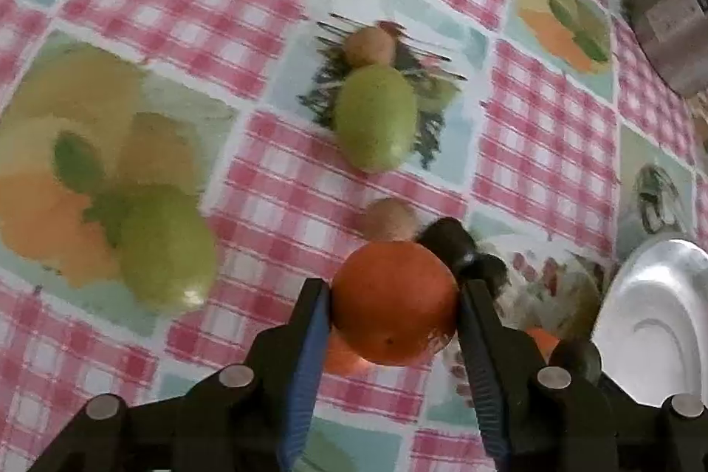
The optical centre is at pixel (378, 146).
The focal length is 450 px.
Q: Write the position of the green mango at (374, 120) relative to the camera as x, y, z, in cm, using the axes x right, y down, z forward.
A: (-0.6, -2.3, 19.9)
